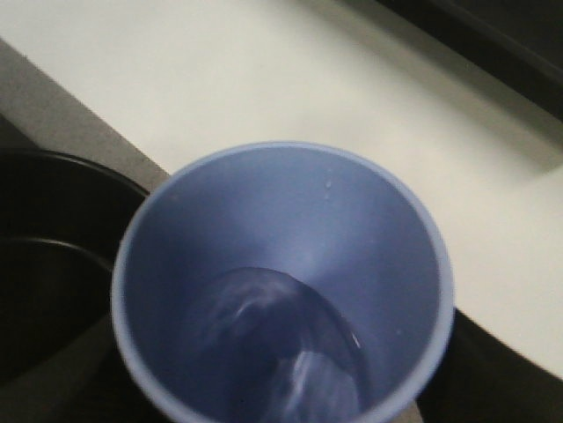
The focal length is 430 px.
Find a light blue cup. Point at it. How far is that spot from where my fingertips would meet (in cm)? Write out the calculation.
Where the fingertips would meet: pixel (287, 319), depth ≈ 11.7 cm
Light blue cup: pixel (290, 211), depth ≈ 13.4 cm
Ahead = object depth - fingertip depth = 13.4 - 11.7 = 1.7 cm
Right of the fingertips ≈ 0.1 cm
Down from the fingertips ≈ -2.9 cm
Straight-line distance = √(ahead² + right² + down²) = √(1.7² + 0.1² + (-2.9)²) = 3.4 cm
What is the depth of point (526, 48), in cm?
26.5
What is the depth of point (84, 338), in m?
0.086
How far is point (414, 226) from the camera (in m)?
0.116
